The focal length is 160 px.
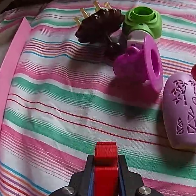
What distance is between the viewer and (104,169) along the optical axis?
96 millimetres

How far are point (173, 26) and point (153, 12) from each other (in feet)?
0.196

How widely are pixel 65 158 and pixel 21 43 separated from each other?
0.199 m

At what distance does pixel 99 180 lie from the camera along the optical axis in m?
0.094

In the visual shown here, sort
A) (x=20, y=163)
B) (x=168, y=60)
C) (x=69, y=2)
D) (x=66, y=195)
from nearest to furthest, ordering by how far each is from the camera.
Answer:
(x=66, y=195) < (x=20, y=163) < (x=168, y=60) < (x=69, y=2)

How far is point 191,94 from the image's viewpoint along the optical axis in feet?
0.390

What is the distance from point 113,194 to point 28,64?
0.637 ft

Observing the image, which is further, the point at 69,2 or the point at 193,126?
the point at 69,2

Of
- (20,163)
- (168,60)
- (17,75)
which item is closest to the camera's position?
(20,163)

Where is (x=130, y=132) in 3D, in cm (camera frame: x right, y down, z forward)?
(2.9, 3.1, 13.7)

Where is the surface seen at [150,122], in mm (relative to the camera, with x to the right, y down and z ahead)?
(48, 21, 139)

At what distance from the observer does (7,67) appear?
0.188m

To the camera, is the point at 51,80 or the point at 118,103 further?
the point at 51,80

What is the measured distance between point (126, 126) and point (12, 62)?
6.99 inches

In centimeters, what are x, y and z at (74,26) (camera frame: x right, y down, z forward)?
(-3.9, -11.9, 24.3)

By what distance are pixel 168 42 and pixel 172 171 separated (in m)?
0.163

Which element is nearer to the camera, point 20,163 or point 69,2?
point 20,163

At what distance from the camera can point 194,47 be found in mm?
182

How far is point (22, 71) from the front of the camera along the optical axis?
7.82 inches

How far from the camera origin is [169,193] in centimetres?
10.1

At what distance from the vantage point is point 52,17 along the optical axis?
0.895 ft

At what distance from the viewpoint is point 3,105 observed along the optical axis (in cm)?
17.0

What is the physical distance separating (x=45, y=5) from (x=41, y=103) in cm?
30.1
